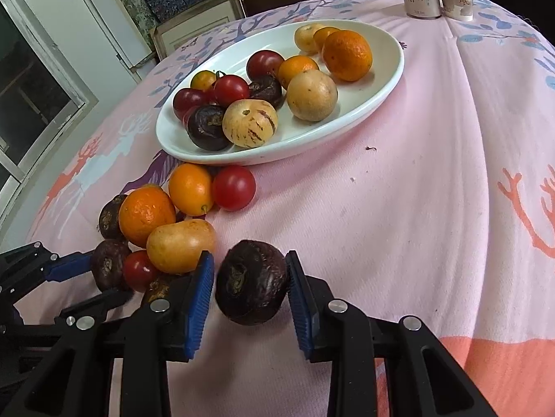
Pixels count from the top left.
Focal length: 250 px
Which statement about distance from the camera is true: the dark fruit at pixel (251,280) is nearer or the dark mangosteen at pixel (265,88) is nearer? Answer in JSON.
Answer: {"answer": "the dark fruit is nearer"}
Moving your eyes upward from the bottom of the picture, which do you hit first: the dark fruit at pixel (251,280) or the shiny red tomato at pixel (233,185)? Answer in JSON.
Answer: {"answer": "the dark fruit"}
